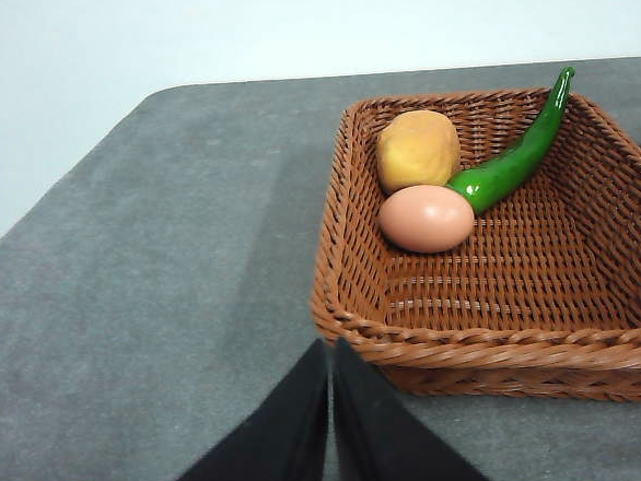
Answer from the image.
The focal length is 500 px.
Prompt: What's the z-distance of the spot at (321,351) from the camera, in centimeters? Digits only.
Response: 11.4

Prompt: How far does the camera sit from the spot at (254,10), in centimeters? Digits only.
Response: 65.9

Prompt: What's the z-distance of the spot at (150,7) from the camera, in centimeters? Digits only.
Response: 66.7

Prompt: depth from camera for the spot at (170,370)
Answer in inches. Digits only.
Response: 10.9

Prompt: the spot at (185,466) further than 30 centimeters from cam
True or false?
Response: false

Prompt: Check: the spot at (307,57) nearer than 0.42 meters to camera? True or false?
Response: false

